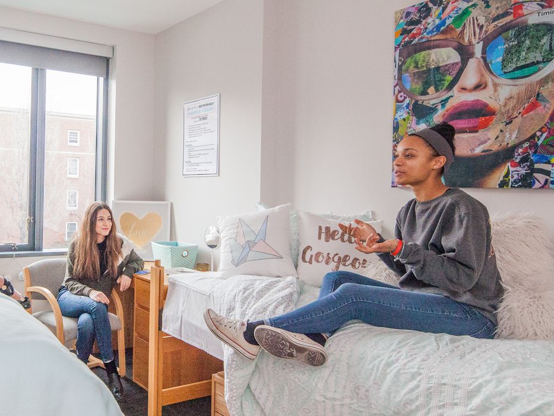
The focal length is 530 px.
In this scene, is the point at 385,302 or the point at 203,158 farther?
the point at 203,158

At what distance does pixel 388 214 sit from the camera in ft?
9.15

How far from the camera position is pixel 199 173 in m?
3.98

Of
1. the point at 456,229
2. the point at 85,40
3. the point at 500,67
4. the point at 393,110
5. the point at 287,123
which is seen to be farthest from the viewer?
the point at 85,40

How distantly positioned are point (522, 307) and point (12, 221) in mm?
3663

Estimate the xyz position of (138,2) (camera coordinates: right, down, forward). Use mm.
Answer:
(-995, -1472, 3763)

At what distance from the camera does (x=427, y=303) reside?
6.15 ft

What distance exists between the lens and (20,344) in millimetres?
1483

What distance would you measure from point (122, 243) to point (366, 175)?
5.28ft

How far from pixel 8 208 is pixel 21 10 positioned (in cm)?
150

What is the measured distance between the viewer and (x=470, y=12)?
95.5 inches

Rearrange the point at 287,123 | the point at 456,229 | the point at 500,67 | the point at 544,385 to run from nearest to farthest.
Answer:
the point at 544,385 → the point at 456,229 → the point at 500,67 → the point at 287,123

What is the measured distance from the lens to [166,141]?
441cm

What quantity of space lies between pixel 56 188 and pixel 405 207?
3089 millimetres

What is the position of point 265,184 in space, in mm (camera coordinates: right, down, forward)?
(-74, -151, 3412)

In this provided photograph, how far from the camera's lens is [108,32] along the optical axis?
431 centimetres

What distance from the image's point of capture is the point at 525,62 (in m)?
2.22

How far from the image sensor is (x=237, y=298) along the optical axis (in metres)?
2.35

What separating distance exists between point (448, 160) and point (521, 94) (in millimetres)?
459

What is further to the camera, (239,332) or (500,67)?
(500,67)

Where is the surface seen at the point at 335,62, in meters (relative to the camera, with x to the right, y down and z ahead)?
(0.34, -0.84, 3.09)

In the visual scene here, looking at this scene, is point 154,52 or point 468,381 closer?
point 468,381

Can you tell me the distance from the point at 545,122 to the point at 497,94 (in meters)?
0.24
